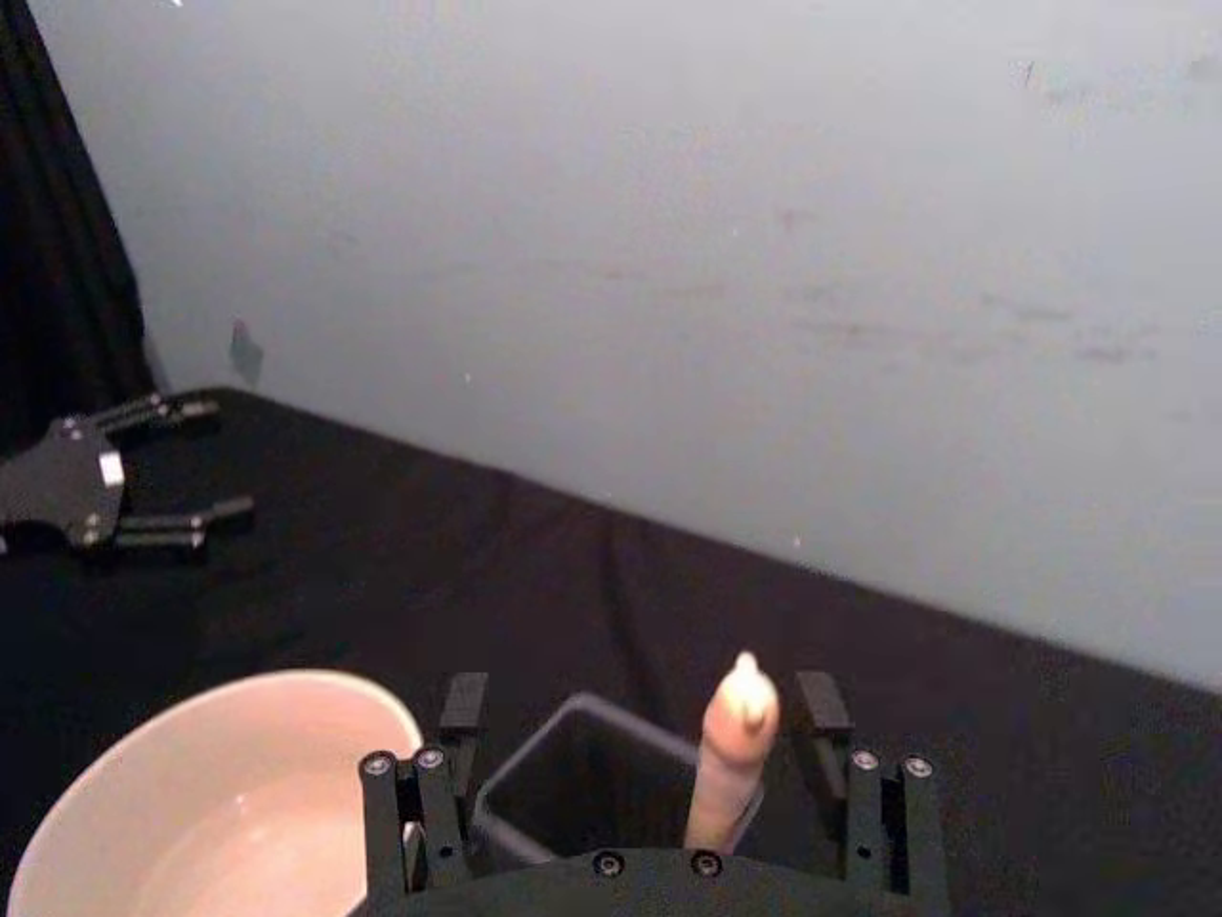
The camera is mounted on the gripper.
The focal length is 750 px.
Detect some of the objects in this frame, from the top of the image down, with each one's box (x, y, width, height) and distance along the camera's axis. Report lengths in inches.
1. glue bottle: [684, 651, 95, 203]; 6.6 in
2. white bowl: [8, 671, 414, 246]; 12.3 in
3. clear plastic container: [472, 693, 225, 176]; 8.9 in

